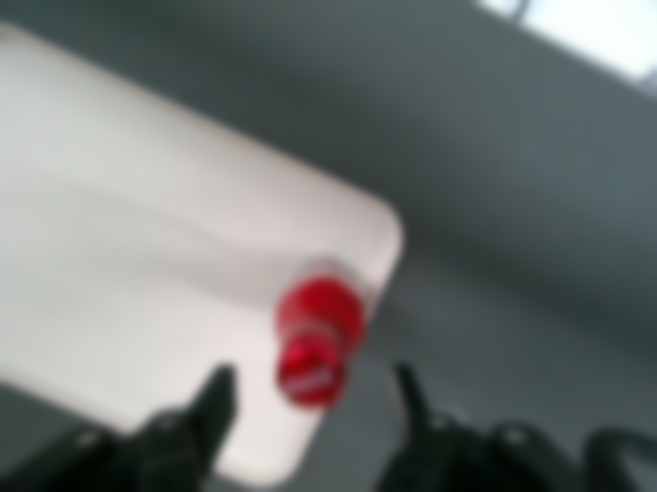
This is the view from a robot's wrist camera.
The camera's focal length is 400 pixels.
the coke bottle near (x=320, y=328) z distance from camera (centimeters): 17.3
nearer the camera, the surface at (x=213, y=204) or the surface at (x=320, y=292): surface at (x=320, y=292)
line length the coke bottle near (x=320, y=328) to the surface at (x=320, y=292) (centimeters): 5.5
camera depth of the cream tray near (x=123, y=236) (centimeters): 32.6
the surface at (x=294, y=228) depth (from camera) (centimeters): 32.7
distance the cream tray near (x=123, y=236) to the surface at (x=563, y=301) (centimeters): 37.7
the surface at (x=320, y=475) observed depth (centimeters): 35.1
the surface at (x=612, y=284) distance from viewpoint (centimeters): 34.0
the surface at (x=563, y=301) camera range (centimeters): 34.0
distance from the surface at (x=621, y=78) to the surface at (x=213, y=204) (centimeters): 35.2
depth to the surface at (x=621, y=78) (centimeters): 32.3
